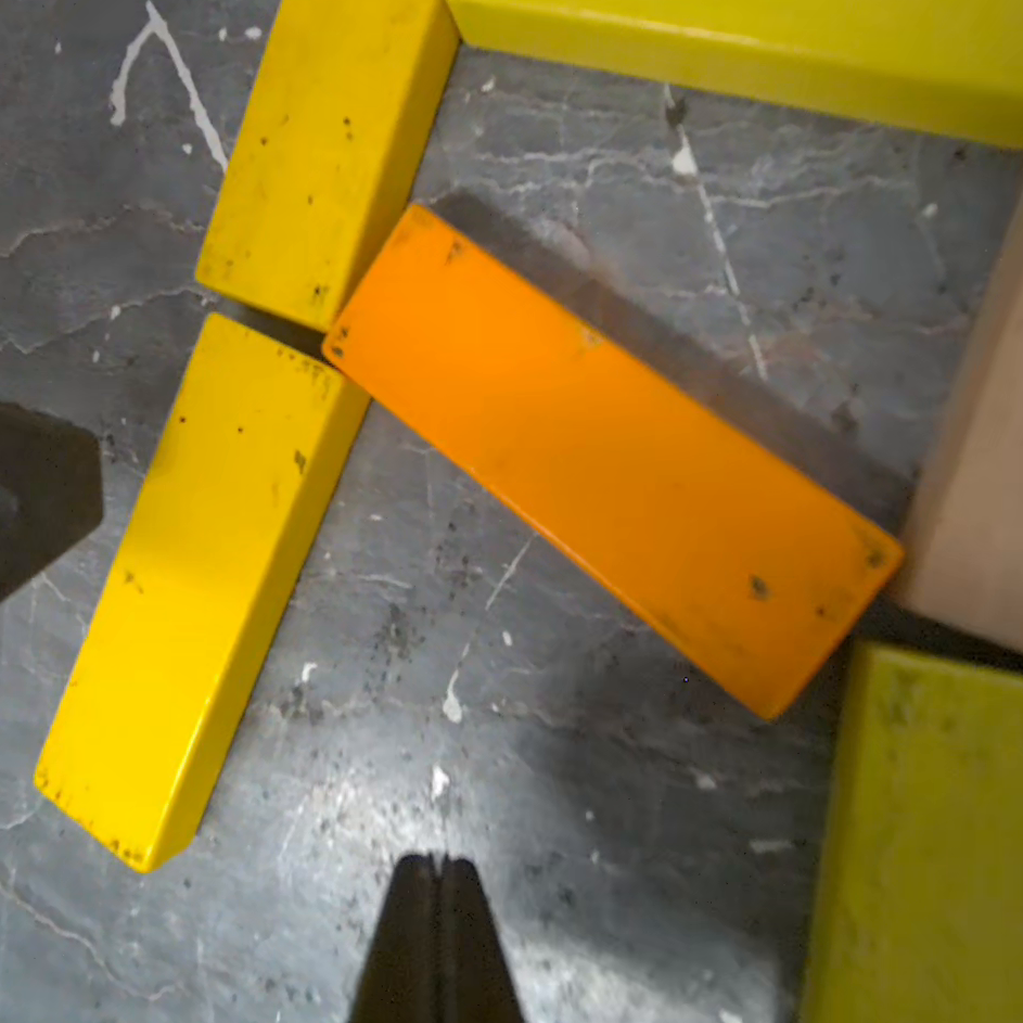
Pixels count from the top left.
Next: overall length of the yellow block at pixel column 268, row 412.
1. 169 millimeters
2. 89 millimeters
2. 89 millimeters
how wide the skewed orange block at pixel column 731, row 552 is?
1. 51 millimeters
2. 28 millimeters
2. 28 millimeters
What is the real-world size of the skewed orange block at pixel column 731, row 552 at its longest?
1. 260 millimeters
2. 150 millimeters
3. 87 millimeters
3. 87 millimeters
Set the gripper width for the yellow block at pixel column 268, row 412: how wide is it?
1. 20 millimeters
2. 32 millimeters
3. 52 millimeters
2. 32 millimeters
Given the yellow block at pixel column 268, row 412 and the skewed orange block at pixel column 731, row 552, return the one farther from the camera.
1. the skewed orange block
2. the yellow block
2. the yellow block
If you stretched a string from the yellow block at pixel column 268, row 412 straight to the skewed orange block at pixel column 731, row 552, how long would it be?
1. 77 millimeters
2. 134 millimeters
1. 77 millimeters
